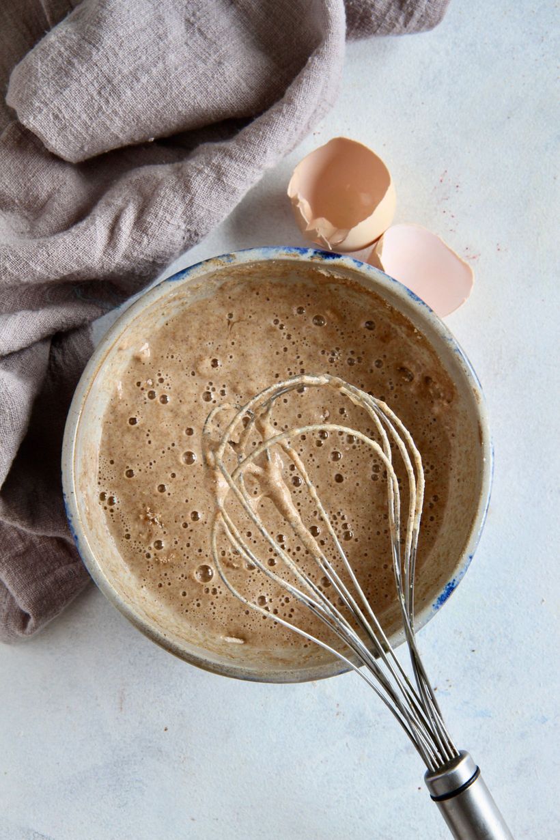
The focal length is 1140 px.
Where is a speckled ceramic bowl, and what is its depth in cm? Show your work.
Pixel: (89, 442)
Endpoints: (65, 483), (489, 436)
Size in pixels = sqrt((489 - 65)^2 + (483 - 436)^2) = 427 px
True size ≈ 16.9 cm
Distance from the camera = focal length * true size / size in pixels = 1140 * 16.9 / 427 = 45.1 cm
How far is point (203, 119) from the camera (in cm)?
48.1
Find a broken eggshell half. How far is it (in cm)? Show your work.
Pixel: (343, 196)
Endpoints: (330, 141), (354, 250)
Size in pixels = sqrt((354 - 330)^2 + (250 - 141)^2) = 112 px
True size ≈ 5.0 cm
Distance from the camera = focal length * true size / size in pixels = 1140 * 5.0 / 112 = 50.9 cm
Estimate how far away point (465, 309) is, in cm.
51.6
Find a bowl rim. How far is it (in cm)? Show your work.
Pixel: (108, 346)
Endpoints: (102, 591), (424, 302)
Size in pixels = sqrt((424 - 102)^2 + (591 - 302)^2) = 433 px
True size ≈ 16.9 cm
Distance from the camera = focal length * true size / size in pixels = 1140 * 16.9 / 433 = 44.5 cm
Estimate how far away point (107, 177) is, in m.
0.493
